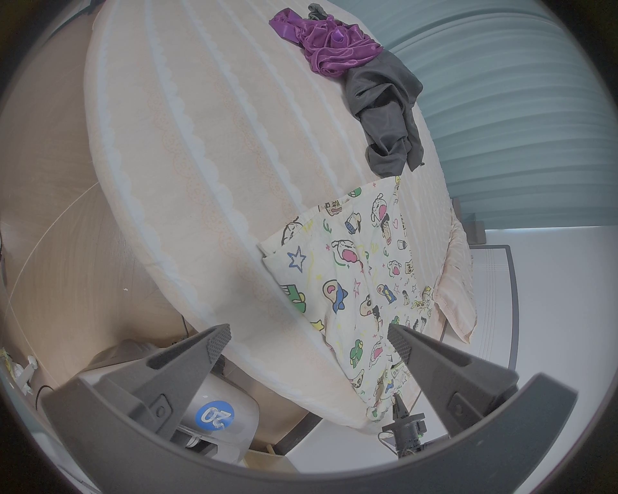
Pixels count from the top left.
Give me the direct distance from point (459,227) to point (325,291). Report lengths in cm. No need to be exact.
approximately 112cm
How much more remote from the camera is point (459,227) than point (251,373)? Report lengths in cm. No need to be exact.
approximately 65cm
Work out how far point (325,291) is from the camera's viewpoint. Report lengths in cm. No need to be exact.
approximately 20cm
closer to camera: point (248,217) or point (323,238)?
point (248,217)
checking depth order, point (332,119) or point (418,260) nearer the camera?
point (332,119)
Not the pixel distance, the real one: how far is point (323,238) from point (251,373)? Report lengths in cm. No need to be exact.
approximately 19cm
